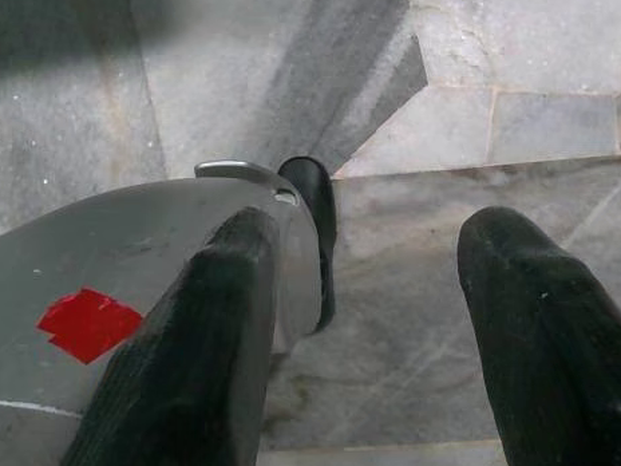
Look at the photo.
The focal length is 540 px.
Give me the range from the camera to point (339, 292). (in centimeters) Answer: About 65.0 cm.
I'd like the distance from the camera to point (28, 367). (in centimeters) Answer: Its depth is about 10.8 cm.
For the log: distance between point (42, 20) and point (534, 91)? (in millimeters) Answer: About 579 mm.
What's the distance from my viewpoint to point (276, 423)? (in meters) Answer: Roughly 0.679 m.
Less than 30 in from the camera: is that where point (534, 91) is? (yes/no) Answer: Yes
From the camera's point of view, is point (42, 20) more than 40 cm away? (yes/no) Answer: Yes
